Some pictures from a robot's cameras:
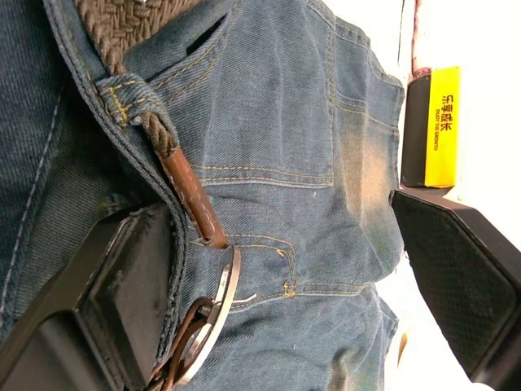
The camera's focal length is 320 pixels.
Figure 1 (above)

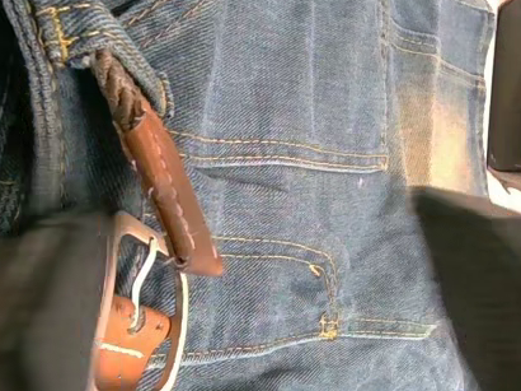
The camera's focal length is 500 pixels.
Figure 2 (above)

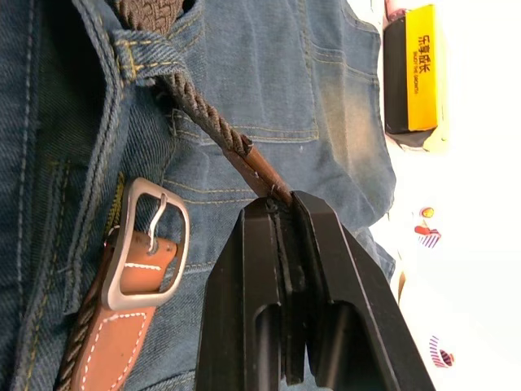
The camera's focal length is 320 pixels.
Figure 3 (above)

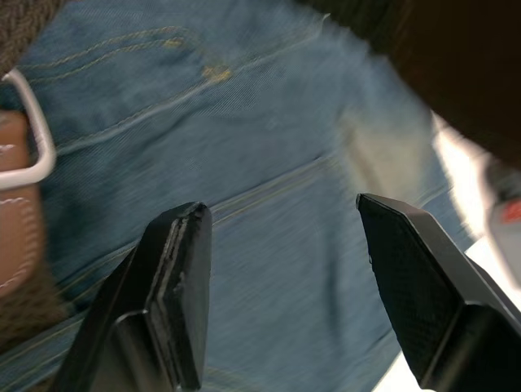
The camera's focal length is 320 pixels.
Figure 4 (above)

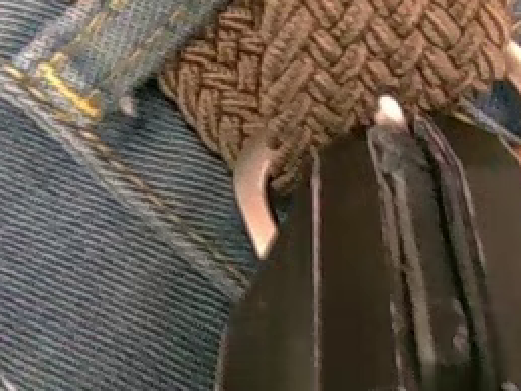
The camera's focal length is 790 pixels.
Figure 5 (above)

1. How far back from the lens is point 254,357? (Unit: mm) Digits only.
63
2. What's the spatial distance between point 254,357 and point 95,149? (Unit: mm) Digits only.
54
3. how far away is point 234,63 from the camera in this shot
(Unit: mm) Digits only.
98
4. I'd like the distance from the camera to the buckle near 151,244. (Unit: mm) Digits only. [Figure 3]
113
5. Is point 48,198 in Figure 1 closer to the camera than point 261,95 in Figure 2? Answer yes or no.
yes
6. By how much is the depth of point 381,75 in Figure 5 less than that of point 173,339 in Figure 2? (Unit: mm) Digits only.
56
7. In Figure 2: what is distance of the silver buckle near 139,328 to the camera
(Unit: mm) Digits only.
121
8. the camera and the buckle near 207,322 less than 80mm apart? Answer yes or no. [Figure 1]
no
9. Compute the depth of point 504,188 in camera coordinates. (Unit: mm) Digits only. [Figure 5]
70
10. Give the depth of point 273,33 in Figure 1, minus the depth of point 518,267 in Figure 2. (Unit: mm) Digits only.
133
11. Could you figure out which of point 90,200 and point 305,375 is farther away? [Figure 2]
point 305,375
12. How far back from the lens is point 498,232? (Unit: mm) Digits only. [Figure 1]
67
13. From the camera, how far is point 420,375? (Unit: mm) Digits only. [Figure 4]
68
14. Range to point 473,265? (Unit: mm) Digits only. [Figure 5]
64
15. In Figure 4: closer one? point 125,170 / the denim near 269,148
point 125,170
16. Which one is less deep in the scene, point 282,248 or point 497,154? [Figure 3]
point 282,248
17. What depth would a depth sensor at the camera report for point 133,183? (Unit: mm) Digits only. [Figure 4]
164
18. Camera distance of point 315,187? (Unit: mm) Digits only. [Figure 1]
259
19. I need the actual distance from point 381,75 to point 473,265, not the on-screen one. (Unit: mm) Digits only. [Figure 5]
27
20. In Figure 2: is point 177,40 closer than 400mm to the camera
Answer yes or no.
yes
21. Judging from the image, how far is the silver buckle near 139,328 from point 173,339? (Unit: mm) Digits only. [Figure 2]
20
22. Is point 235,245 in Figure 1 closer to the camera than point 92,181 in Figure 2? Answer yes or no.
no
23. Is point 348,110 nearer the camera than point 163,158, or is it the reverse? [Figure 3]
point 163,158
